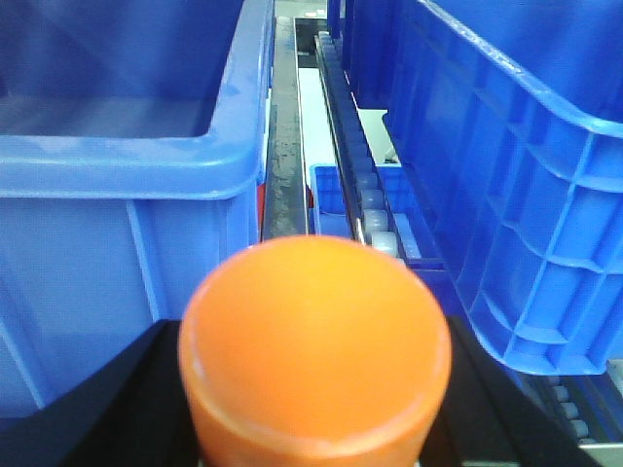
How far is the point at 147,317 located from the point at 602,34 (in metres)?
0.624

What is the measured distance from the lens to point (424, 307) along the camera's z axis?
0.264 ft

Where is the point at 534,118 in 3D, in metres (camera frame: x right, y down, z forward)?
(0.118, -0.046, 0.242)

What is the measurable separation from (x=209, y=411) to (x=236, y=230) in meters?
0.126

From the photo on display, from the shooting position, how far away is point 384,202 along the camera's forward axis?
0.427 meters

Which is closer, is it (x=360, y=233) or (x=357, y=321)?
(x=357, y=321)

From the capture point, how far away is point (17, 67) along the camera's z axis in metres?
0.564

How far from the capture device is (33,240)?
0.574ft

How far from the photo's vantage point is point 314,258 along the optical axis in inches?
3.35

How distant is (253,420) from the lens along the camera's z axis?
6.6 centimetres

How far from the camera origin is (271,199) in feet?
1.380

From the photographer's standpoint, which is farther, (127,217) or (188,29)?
(188,29)

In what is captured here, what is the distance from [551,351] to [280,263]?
25.7 cm

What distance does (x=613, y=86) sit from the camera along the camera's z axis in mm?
609

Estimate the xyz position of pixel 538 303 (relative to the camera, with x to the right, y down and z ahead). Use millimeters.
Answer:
(132, 51, 266)

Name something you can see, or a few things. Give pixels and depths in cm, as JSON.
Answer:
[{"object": "round orange cylinder", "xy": [313, 322], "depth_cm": 7.5}]

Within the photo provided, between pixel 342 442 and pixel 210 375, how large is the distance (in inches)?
0.83

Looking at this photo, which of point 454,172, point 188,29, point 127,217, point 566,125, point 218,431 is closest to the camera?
point 218,431
